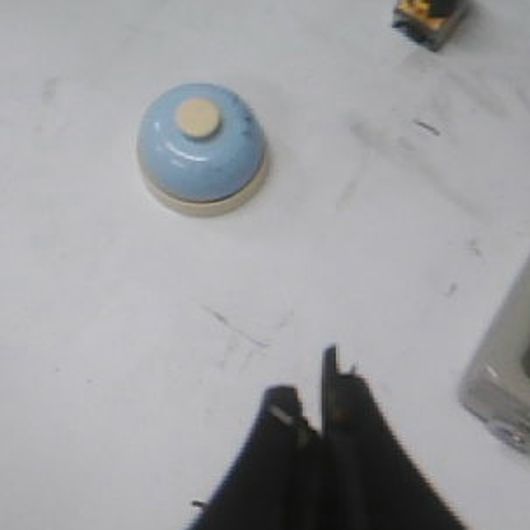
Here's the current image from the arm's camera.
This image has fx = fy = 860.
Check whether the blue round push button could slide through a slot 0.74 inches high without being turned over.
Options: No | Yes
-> No
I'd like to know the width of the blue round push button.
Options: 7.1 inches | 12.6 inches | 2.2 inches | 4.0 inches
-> 2.2 inches
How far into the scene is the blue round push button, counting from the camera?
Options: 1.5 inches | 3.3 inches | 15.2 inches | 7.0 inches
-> 15.2 inches
